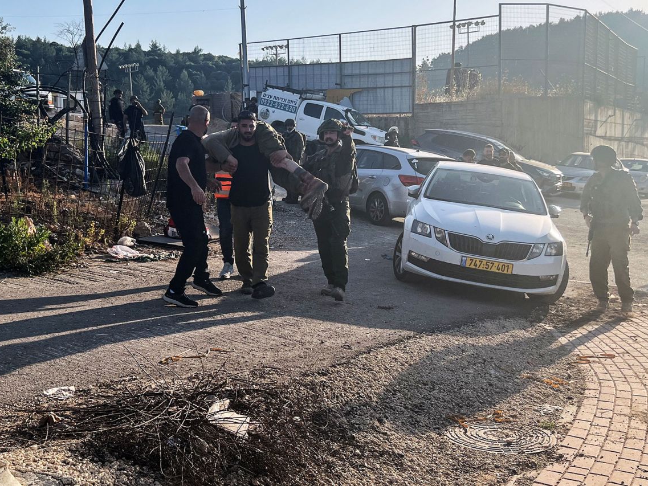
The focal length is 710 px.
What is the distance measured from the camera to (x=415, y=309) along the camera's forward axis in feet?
24.2

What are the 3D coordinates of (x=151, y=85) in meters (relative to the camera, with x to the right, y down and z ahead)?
(-14.65, -13.34, 60.34)

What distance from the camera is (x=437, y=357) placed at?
18.4ft

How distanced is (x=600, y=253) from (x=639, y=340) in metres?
1.56

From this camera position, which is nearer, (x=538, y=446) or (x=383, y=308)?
(x=538, y=446)

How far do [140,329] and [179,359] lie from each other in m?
0.94

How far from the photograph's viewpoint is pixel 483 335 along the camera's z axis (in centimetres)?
648

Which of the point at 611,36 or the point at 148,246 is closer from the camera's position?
the point at 148,246

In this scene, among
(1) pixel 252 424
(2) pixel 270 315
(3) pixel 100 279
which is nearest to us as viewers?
(1) pixel 252 424

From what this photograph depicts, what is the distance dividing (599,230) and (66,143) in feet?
27.1

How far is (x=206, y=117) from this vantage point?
6.70 meters

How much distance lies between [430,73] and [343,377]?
29454 mm

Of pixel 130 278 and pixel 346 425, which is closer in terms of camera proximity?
pixel 346 425

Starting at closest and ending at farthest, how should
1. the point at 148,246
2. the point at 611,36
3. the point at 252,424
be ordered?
1. the point at 252,424
2. the point at 148,246
3. the point at 611,36

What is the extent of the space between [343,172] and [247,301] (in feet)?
5.46

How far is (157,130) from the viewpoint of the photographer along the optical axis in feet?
78.8

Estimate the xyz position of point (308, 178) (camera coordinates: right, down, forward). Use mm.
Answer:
(-153, -614, 6811)

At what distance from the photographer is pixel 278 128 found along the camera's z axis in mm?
25290

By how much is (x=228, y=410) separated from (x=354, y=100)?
99.5 ft

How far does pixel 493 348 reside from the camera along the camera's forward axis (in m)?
6.09

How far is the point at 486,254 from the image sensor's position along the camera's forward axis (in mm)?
7990

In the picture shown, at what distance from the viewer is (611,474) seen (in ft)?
12.9

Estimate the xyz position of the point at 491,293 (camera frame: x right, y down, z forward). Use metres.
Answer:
(2.04, 0.62, 8.74)
